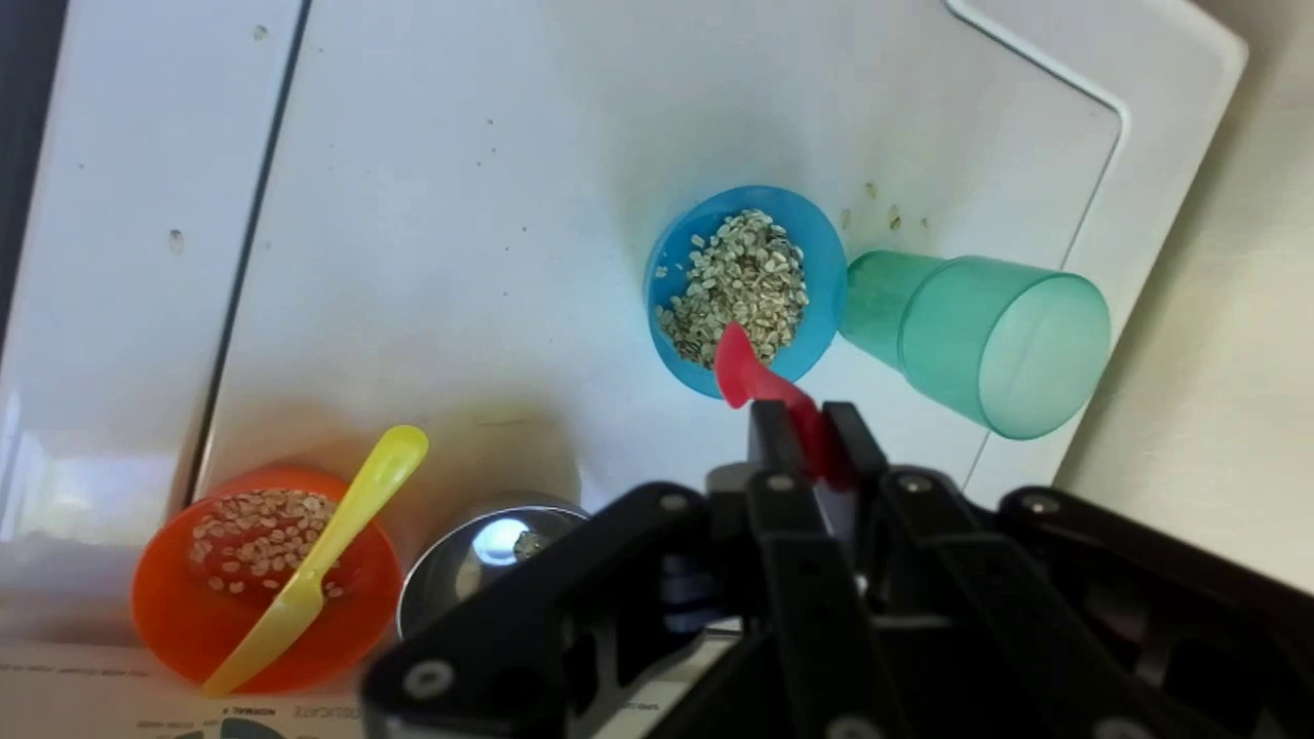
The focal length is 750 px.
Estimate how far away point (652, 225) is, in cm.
42.5
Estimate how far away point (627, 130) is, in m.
0.406
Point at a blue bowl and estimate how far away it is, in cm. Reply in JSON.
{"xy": [828, 298], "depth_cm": 44.9}
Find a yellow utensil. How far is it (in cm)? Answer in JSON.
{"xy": [308, 575], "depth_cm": 36.4}
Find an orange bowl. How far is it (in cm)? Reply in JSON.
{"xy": [165, 605], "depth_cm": 36.7}
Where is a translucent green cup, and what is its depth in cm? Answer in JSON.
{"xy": [954, 317], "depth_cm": 37.6}
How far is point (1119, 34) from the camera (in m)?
0.505
